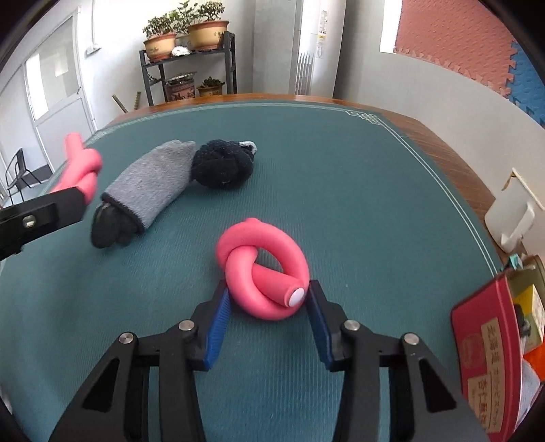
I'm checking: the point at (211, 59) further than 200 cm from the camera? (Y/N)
N
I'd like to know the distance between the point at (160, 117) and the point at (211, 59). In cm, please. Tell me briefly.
I'd say 122.7 cm.
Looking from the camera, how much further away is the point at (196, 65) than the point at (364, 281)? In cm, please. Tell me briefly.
Close to 96.5 cm.
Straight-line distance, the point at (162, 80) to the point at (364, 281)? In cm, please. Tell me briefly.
About 175.1 cm, straight-line.
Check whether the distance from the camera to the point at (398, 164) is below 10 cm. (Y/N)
N
